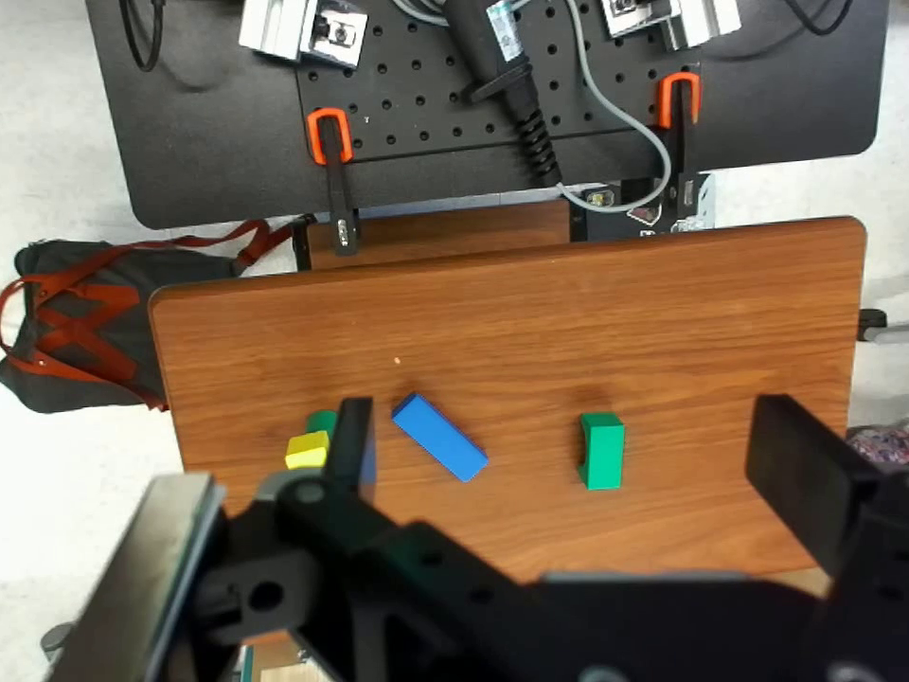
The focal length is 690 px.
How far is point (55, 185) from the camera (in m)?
1.23
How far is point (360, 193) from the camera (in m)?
0.55
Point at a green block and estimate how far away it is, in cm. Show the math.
Pixel: (602, 424)
Edge pixels: (600, 489), (602, 413)
Apparent span = √((602 − 600)² + (489 − 413)²) = 76 px
True span ≈ 6.8 cm
Distance from the camera = focal length × true span ÷ apparent span = 690 × 6.8 ÷ 76 = 61.7 cm
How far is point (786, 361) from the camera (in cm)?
62.0
